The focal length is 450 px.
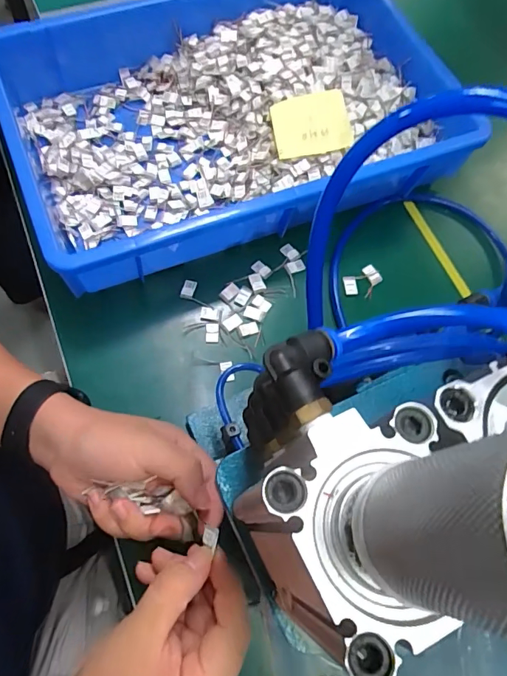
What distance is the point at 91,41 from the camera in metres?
0.508

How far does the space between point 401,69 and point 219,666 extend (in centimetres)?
58.5

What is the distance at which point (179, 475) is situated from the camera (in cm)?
28.5

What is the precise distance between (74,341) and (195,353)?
0.112 m

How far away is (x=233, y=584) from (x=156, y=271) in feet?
0.954

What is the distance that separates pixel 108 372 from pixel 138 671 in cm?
23.6

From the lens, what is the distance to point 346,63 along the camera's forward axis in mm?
515

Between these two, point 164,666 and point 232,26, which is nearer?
point 164,666

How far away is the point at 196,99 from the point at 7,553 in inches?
19.84

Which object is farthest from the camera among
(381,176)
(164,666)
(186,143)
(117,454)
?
(186,143)

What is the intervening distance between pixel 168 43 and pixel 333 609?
58.1 centimetres

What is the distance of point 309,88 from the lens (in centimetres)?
49.3

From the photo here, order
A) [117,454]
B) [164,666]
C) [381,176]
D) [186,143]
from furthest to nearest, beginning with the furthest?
[186,143], [381,176], [117,454], [164,666]

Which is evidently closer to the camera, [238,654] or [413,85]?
[238,654]

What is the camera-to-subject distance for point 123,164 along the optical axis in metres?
0.478

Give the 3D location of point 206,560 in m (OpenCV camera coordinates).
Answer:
(-0.029, 0.133, 0.262)

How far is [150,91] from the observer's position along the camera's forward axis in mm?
519

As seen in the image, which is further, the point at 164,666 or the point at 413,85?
the point at 413,85

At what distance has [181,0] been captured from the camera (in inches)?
19.63

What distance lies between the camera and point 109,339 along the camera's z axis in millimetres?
412

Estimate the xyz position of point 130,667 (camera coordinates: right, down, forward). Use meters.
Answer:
(-0.066, 0.176, 0.228)

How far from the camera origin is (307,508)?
11.3 cm

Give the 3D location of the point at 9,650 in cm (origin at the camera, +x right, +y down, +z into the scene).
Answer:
(-20.3, 25.9, 34.8)
